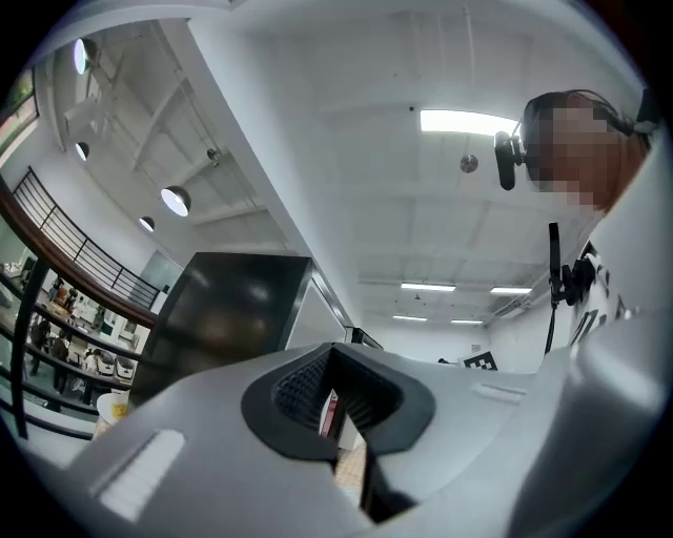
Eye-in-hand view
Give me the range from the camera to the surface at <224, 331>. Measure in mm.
188 mm.
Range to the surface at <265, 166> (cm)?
103.2 cm.
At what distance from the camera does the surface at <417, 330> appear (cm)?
612.8 cm.
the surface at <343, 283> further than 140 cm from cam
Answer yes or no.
Yes.
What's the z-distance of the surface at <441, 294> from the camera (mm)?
4685 mm.
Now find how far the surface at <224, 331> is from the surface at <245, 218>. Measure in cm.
428.4 cm.
